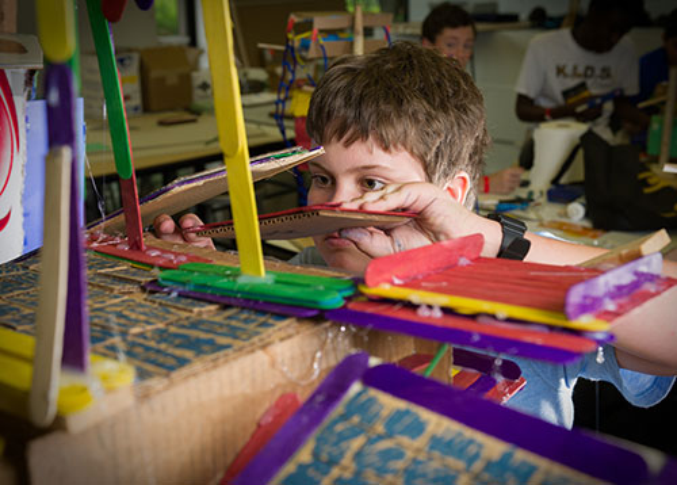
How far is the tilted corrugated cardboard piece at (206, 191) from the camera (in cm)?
85.4
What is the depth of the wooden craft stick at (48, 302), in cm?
41.2
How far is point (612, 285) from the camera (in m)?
0.478
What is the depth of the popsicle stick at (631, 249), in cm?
54.9
